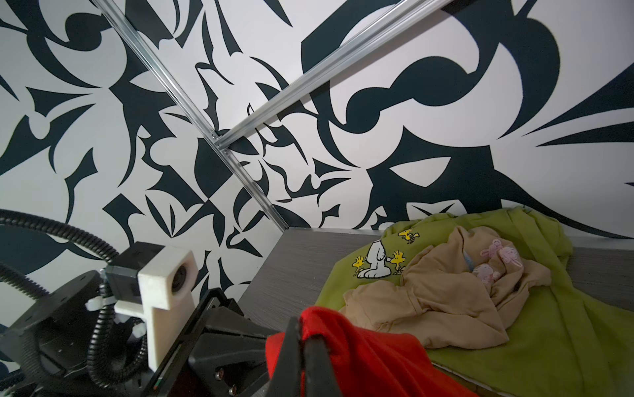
the spot at pixel (191, 18) z distance from camera	50.4 centimetres.
the spot at pixel (519, 154) distance from viewpoint	33.8 centimetres.
farther from camera (the spot at pixel (401, 126) vs the spot at pixel (211, 149))	The spot at pixel (211, 149).
range to the spot at pixel (493, 61)	28.8 centimetres.
distance camera to the spot at pixel (311, 212)	78.6 centimetres.
lens-to-spot at pixel (396, 27) distance	29.8 centimetres.
3D distance between the spot at pixel (311, 212) and the spot at pixel (493, 61)	58.3 centimetres.
